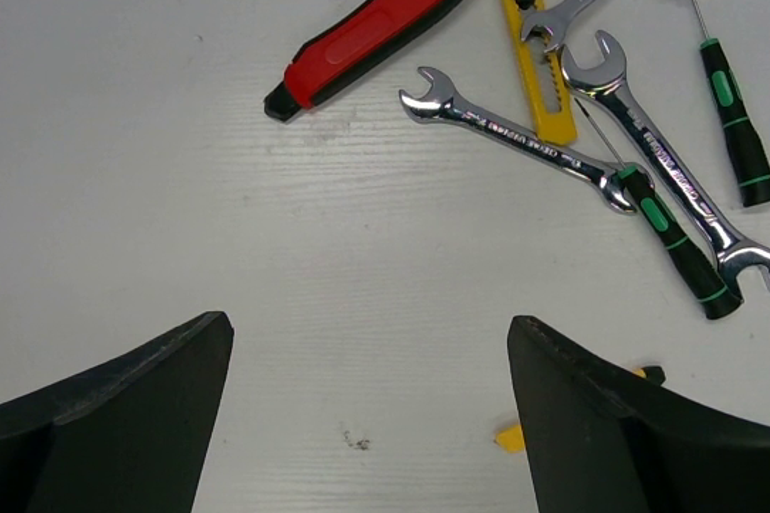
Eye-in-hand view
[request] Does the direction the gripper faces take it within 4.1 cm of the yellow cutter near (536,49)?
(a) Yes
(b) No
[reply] b
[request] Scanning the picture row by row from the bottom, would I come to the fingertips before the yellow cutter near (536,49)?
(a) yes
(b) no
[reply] a
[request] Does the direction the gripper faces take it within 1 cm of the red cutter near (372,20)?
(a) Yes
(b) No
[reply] b
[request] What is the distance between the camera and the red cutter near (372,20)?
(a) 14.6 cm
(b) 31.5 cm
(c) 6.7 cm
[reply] b
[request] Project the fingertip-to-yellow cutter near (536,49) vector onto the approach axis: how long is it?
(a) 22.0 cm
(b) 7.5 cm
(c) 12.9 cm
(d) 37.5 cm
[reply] a
